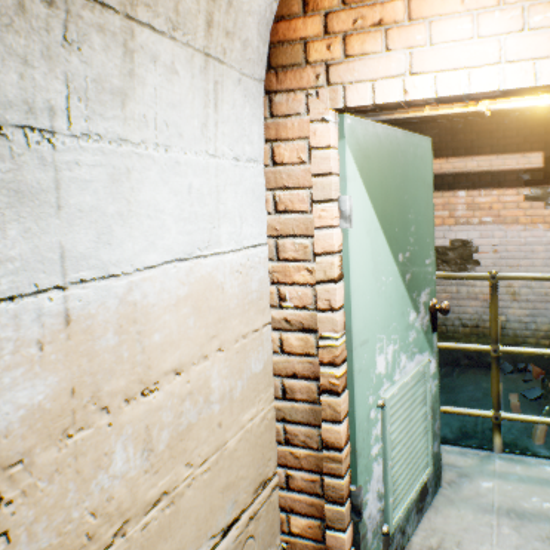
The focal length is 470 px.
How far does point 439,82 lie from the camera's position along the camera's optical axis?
5.10 feet

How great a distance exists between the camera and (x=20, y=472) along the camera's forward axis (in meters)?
1.08

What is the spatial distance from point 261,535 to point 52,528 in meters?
1.09

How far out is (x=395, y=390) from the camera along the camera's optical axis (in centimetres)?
227

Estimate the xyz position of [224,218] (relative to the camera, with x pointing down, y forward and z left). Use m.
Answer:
(-0.21, 1.70, 0.17)

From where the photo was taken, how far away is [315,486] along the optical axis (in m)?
2.08

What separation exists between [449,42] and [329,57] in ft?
1.50

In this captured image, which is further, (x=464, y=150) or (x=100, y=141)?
(x=464, y=150)

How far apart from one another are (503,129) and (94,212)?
18.3 feet

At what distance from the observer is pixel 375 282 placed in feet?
6.95

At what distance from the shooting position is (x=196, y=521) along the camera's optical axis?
1637mm

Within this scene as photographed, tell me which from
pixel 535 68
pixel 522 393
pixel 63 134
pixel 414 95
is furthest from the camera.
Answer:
pixel 522 393

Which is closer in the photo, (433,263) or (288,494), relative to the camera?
(288,494)

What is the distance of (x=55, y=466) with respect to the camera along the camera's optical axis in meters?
1.16

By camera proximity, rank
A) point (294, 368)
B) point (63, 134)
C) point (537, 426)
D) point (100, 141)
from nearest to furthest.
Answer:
point (63, 134), point (100, 141), point (294, 368), point (537, 426)

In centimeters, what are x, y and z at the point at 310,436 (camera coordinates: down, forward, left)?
(66, 205, -16)

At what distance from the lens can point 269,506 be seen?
209 centimetres

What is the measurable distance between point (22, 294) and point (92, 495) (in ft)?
1.74

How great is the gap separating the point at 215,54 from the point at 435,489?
266 cm

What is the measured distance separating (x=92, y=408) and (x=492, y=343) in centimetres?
271

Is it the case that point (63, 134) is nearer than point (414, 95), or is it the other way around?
point (63, 134)

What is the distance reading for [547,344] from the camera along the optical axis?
230 inches

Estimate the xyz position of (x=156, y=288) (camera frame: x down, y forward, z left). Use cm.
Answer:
(3, 141, 33)
